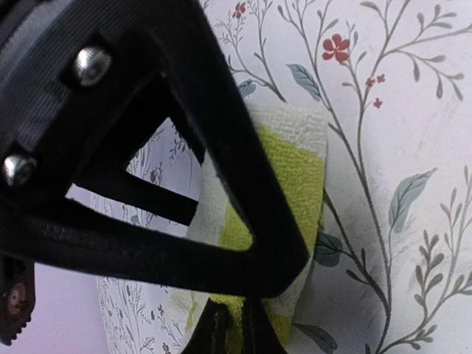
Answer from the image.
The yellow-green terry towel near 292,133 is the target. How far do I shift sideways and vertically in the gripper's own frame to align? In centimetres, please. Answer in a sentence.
In the gripper frame, pointing the fingers straight at the yellow-green terry towel near 292,133 calls for a shift of 2.2 cm to the right and 6.1 cm up.
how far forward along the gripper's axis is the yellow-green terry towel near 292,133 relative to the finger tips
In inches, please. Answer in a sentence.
Measured along the approach axis, the fingertips are short of the yellow-green terry towel near 292,133 by 1.1 in.
